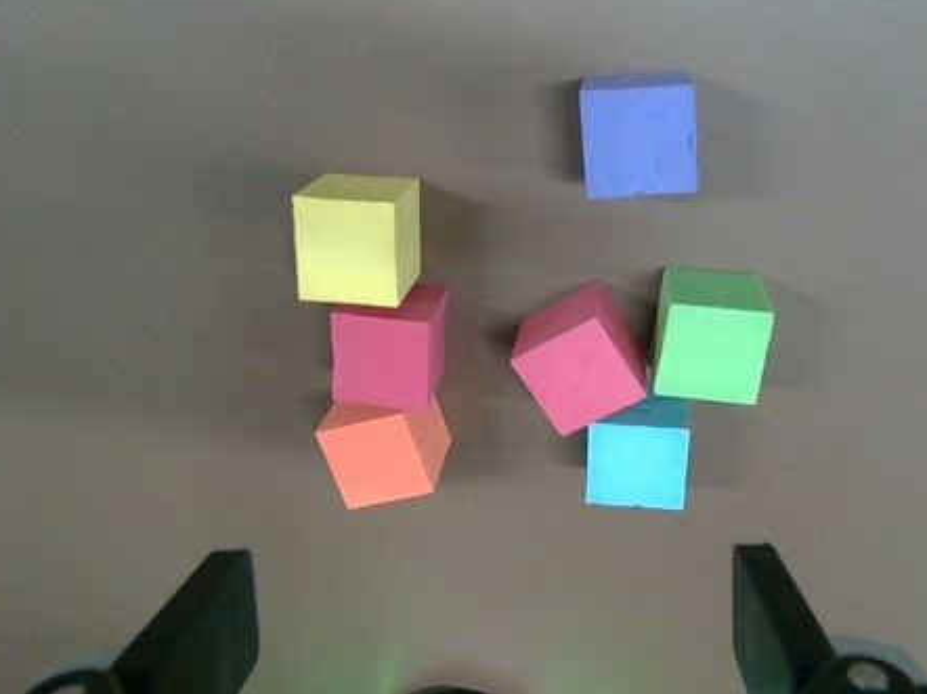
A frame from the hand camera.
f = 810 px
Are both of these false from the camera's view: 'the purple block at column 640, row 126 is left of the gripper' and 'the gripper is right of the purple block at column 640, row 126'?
yes

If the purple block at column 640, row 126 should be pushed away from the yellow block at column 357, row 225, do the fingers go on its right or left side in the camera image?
left

